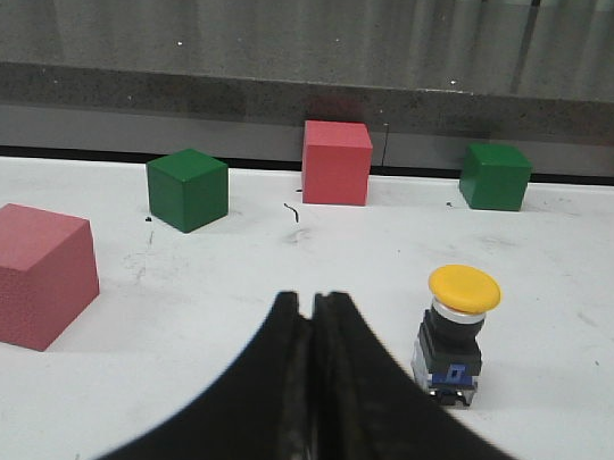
Along the camera's viewing axis, the surface at (540, 281) is 44 cm out.
The range from the camera to the surface at (487, 232) is 50 cm.
From where the picture was taken, the surface at (5, 289) is about 32 cm away.
From where the picture was taken, the surface at (127, 100) is about 54 cm away.
The distance from the camera to the surface at (141, 256) is 43 cm.
From where the picture was taken, the surface at (152, 444) is about 6 cm away.
